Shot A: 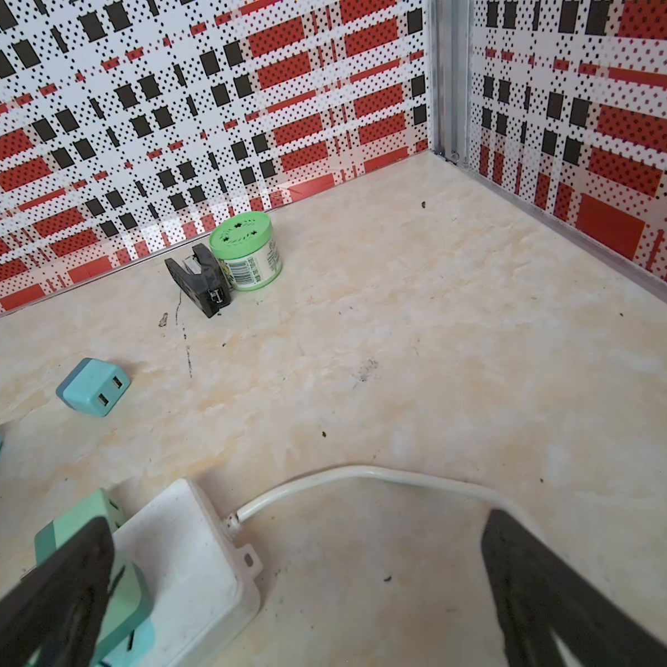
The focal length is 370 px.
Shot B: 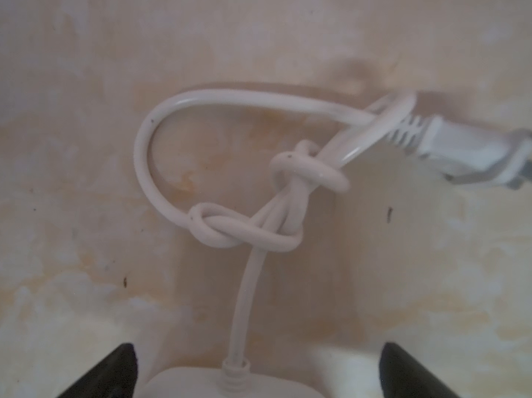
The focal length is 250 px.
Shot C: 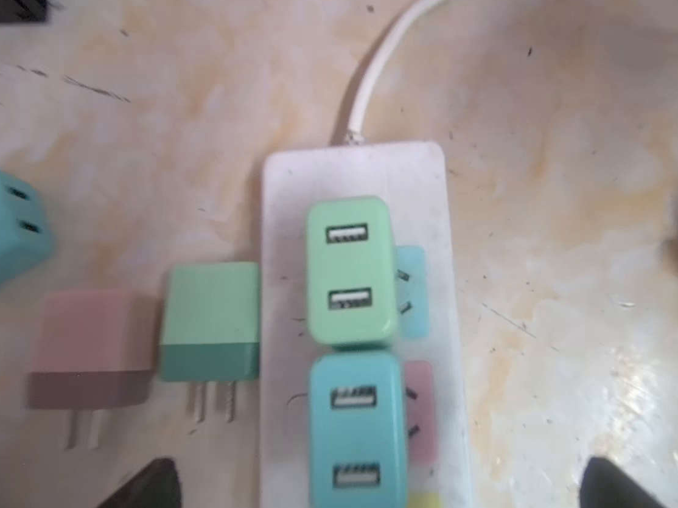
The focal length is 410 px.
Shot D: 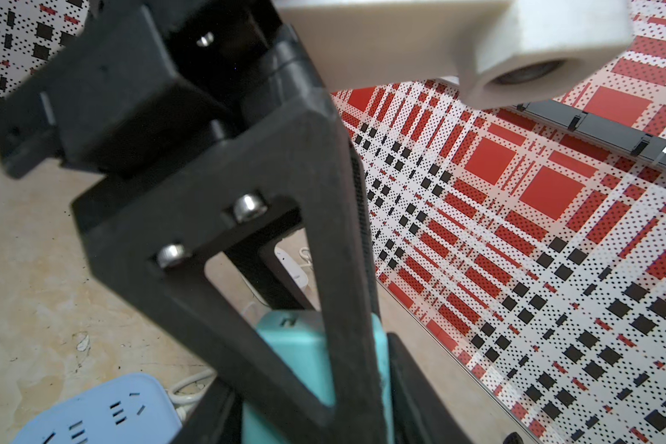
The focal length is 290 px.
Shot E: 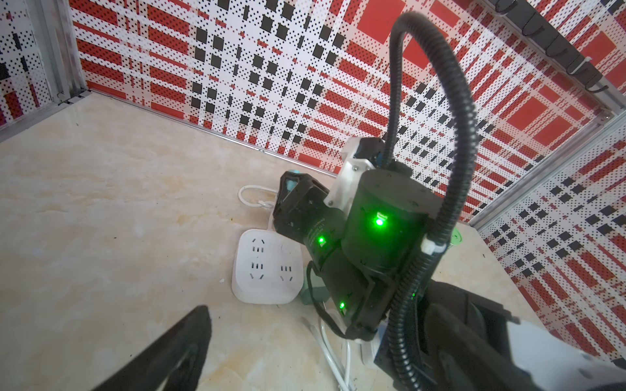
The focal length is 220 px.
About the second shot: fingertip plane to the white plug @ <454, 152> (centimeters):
2.9
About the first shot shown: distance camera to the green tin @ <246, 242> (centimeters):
36.5
